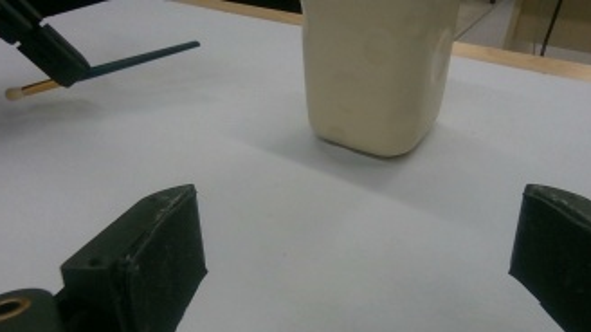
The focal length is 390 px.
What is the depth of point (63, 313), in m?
0.065
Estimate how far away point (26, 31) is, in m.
0.282
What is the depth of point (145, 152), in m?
0.285
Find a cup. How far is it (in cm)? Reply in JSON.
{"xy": [377, 42], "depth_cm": 21.4}
